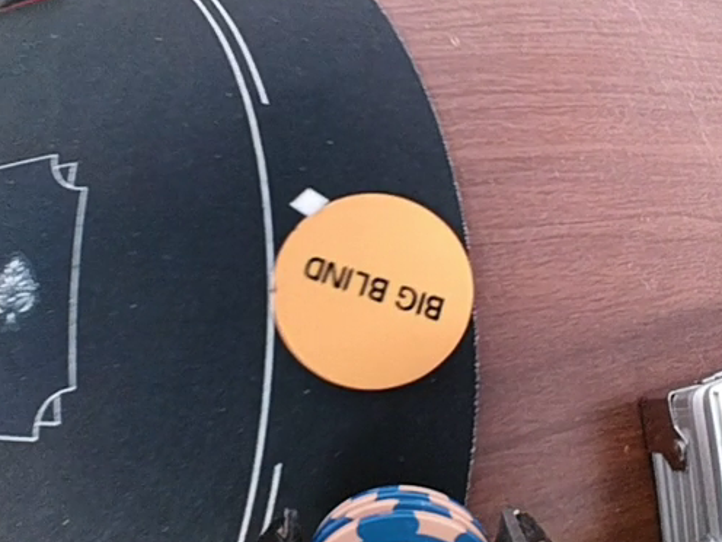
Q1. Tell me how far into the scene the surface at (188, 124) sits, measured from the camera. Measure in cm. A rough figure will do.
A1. 14 centimetres.

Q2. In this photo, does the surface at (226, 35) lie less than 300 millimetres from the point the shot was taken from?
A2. Yes.

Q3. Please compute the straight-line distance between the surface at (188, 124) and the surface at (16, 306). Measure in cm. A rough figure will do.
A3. 8 centimetres.

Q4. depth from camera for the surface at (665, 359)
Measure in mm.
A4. 118 millimetres.

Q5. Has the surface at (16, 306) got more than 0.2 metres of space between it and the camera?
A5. No.

